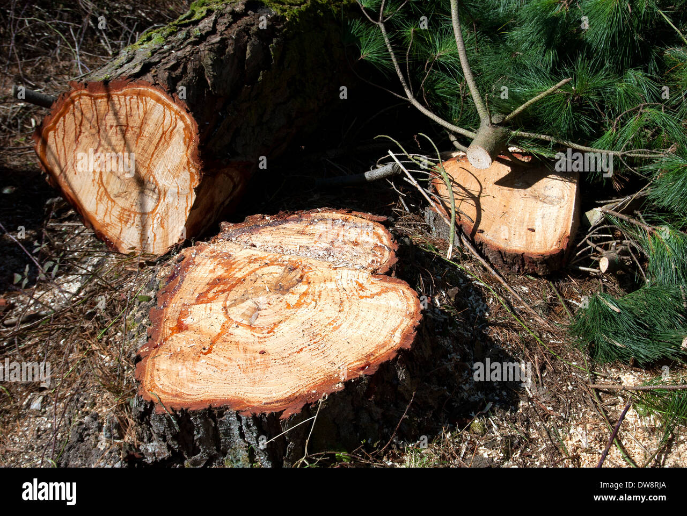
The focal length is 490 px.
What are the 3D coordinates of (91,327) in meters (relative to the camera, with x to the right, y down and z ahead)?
(-1.12, 0.31, 2.17)

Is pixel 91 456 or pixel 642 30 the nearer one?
pixel 91 456

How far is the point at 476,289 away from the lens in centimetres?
230

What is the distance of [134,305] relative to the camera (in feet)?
7.17

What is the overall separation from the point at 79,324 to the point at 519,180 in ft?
7.26

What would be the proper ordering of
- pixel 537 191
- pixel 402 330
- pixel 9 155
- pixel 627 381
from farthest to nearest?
pixel 9 155 > pixel 537 191 > pixel 627 381 > pixel 402 330

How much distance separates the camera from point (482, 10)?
268 cm

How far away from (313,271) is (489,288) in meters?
0.91

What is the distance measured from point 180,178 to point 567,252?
72.6 inches

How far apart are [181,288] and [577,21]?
226 cm

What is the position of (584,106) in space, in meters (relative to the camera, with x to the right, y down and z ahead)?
(1.19, -0.75, 2.41)

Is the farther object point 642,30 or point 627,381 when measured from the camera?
point 642,30

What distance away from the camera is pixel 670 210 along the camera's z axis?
2401 mm

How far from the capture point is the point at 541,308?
227cm

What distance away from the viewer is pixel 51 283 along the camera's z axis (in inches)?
91.3

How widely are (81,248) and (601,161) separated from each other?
2.66m

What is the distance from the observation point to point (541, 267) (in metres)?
2.32

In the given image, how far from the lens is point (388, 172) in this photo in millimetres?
2635

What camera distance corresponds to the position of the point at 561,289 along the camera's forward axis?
2.39m

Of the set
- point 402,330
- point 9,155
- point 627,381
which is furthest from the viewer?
point 9,155

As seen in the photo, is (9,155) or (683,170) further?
(9,155)

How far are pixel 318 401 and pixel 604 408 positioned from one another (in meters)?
1.22

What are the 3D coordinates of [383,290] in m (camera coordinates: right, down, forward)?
(0.15, 0.12, 1.78)
